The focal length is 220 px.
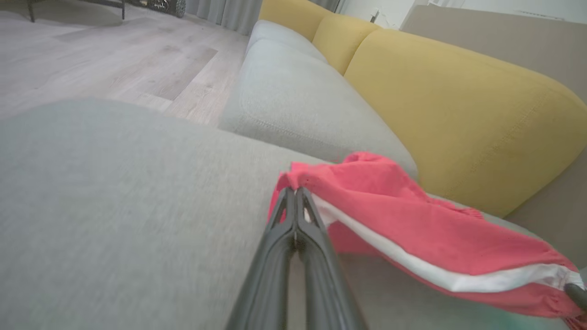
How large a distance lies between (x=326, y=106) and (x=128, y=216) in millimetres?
560

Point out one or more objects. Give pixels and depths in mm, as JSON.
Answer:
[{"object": "sofa", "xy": [298, 105], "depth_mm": 567}, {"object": "wood floor", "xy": [114, 60], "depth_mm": 1139}]

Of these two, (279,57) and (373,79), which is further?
(373,79)

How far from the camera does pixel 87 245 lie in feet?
0.476

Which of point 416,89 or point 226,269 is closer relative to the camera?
point 226,269

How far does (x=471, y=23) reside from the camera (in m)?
1.002

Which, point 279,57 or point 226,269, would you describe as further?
point 279,57

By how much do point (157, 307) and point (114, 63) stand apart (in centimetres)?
145.1

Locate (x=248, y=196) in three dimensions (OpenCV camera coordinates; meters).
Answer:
(-0.047, 0.023, 0.233)

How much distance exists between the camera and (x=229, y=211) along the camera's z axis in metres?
0.208

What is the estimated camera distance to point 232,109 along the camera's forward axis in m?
0.525

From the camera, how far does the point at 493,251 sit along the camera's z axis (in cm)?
19.9

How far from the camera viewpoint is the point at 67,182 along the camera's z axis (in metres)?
0.176

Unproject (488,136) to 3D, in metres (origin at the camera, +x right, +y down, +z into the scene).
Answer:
(0.486, -0.094, 0.542)

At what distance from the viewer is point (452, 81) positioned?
672 millimetres

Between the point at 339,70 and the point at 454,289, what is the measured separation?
1.578 m

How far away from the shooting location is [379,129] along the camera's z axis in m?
0.687

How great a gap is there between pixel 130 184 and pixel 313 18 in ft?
8.867
